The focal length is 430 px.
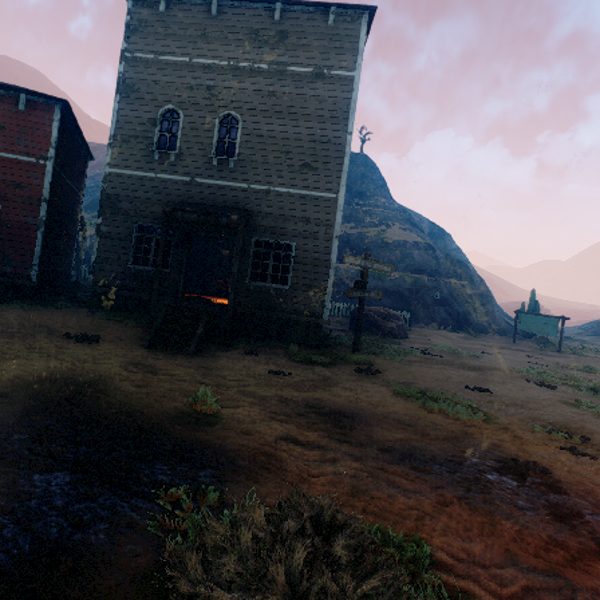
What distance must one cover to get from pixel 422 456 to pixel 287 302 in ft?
26.7

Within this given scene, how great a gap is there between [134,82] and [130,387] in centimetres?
1142

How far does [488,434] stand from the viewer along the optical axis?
26.2ft

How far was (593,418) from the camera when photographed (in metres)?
10.9

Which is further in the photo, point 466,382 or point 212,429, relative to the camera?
point 466,382

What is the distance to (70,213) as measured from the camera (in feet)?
58.1

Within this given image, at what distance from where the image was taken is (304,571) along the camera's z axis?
9.14ft

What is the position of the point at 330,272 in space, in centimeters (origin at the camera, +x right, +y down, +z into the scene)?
(92, -93, 1392)

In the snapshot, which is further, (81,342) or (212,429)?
(81,342)

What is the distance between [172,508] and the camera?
372 cm

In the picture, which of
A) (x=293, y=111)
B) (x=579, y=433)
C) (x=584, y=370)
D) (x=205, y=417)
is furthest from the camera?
(x=584, y=370)

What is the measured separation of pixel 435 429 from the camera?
7.77m

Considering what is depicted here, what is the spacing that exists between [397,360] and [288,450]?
8808mm

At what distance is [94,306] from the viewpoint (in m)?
13.9

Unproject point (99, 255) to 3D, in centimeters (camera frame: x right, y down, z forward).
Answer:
(-677, -154, 1373)

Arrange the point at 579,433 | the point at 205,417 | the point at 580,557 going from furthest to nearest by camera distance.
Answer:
the point at 579,433 > the point at 205,417 > the point at 580,557

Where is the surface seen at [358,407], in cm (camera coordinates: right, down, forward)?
(102, 192, 814)

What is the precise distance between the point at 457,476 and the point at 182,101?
13.2 meters

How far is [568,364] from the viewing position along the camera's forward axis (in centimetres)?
2038

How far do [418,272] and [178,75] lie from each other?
26569mm

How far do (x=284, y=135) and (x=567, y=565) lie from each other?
12.5 metres

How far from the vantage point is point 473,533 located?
14.7ft

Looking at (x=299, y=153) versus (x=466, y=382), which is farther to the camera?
(x=299, y=153)
